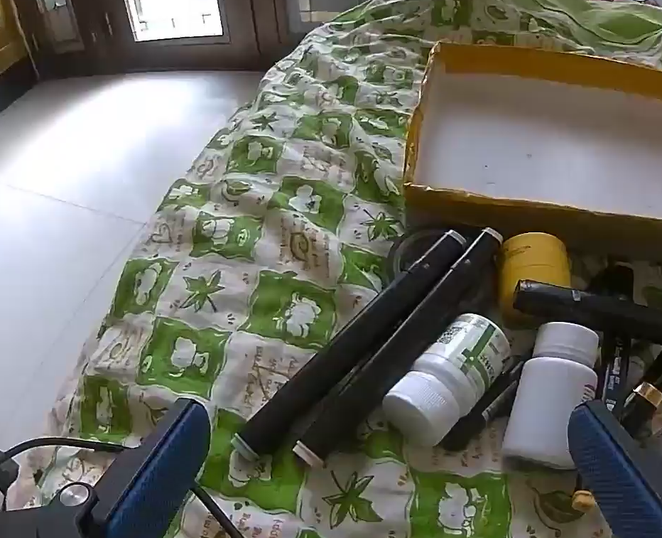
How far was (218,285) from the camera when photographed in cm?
22.3

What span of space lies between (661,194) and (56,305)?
3.576ft

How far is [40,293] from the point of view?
0.902 meters

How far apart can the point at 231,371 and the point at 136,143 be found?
4.300ft

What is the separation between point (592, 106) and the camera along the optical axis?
307 millimetres

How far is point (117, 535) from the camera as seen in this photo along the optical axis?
61 mm

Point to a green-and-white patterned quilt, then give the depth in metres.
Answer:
[325, 240], 0.229 metres

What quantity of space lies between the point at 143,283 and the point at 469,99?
28.6 cm

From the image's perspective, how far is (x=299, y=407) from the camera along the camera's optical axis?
0.565 ft

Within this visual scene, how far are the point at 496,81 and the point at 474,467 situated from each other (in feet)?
1.016

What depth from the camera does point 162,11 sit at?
4.787 feet

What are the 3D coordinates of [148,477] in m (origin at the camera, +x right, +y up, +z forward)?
(-0.039, -0.042, 0.077)

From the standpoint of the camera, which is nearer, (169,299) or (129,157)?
(169,299)

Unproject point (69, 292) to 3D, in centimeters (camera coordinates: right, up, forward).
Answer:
(-61.6, -5.1, 89.0)

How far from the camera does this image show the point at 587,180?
0.264 meters

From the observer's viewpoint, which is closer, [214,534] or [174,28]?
[214,534]

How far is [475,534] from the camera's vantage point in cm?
14.2

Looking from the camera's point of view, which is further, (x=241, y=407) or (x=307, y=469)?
(x=241, y=407)
